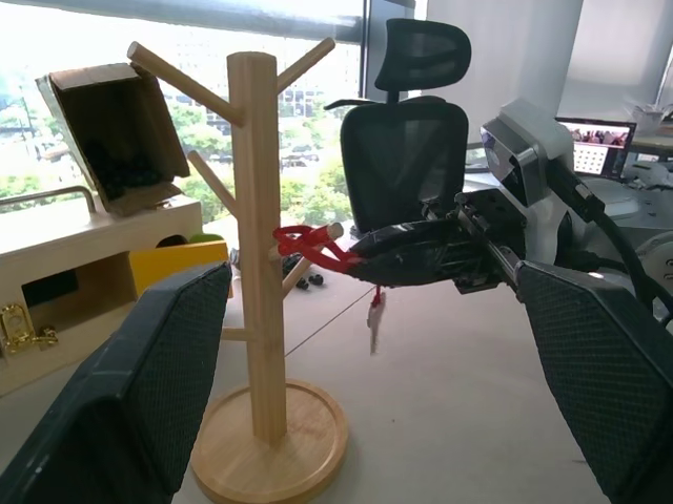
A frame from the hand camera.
Where in the image can you see the office chair? Answer: (405,147)
